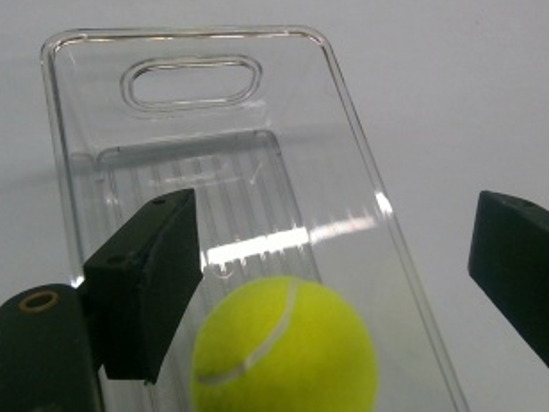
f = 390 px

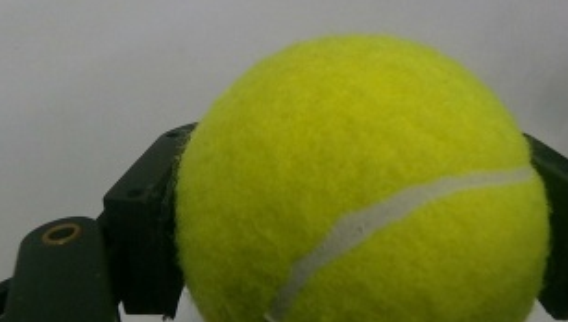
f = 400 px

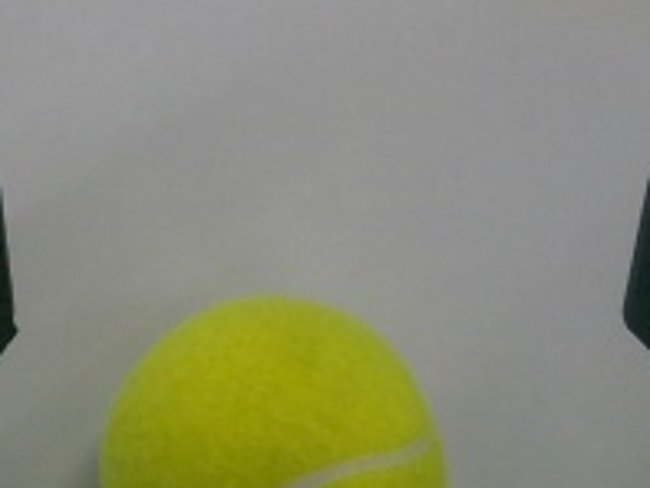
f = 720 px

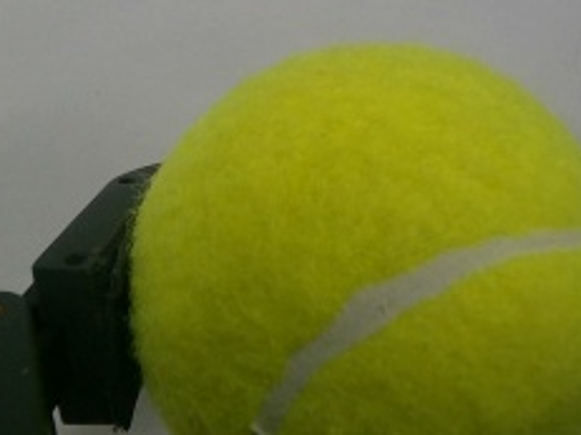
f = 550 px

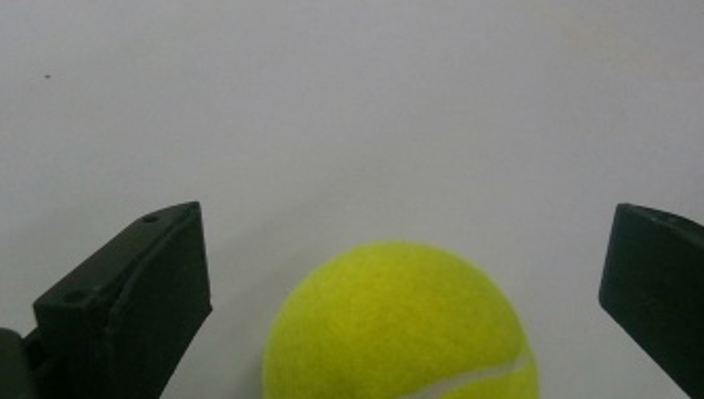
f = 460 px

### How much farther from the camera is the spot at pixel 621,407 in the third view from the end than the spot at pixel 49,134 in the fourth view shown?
0.083 meters.

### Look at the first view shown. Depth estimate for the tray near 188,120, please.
0.209 meters.

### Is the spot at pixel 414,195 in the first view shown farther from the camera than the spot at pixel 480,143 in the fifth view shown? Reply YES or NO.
YES.

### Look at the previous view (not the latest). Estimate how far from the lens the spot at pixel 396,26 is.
0.181 meters.

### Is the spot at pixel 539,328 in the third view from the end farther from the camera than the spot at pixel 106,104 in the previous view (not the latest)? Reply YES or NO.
YES.

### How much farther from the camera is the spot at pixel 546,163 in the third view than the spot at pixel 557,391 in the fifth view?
0.093 meters.

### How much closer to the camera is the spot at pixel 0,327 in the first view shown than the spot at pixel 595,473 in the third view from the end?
0.149 meters.

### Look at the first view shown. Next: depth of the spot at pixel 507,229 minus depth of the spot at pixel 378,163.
-0.146 meters.

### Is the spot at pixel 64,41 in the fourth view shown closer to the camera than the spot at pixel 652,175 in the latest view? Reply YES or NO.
YES.

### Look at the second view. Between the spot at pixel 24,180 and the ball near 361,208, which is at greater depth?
The spot at pixel 24,180.

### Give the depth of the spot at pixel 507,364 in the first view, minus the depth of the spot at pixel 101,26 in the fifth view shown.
0.029 meters.

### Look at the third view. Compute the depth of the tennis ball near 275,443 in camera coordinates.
0.117 meters.

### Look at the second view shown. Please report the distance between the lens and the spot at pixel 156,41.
0.233 meters.

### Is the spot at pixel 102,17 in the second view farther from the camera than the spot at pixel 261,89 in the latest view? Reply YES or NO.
YES.

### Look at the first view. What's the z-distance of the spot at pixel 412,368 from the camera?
0.194 meters.

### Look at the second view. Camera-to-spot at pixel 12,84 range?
0.206 meters.

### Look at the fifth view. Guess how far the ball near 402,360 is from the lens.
0.085 meters.

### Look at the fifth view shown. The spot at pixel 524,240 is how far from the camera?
0.183 meters.

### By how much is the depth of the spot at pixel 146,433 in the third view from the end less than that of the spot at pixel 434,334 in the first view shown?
0.080 meters.

